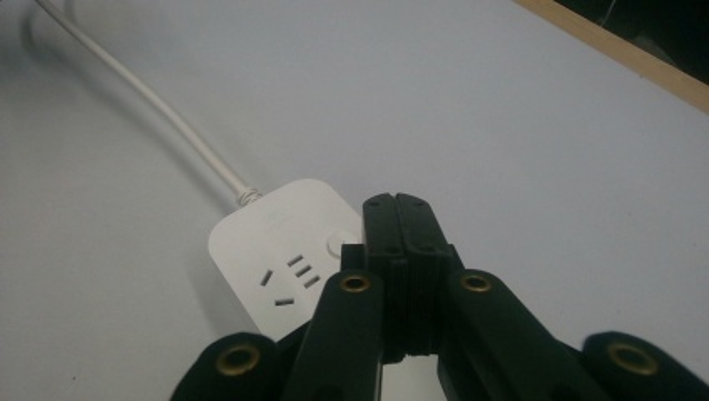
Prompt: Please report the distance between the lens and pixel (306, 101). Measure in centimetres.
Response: 27.7 cm

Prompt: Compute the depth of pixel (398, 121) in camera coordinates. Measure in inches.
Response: 10.7 in

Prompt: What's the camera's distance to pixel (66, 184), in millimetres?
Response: 212 mm

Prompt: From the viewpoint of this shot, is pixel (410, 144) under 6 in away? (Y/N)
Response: N

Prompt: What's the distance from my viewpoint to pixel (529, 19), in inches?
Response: 14.8 in

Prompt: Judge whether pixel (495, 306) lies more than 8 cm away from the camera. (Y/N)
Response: N

